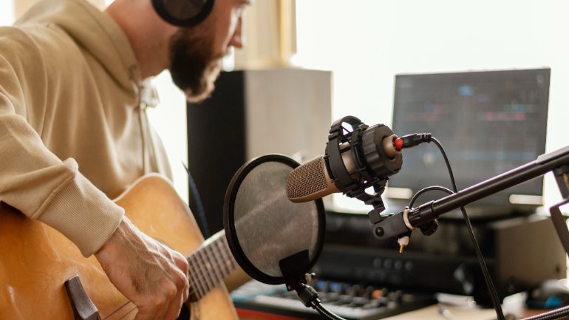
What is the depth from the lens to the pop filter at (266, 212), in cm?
87.7
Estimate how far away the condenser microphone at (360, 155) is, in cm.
71.7
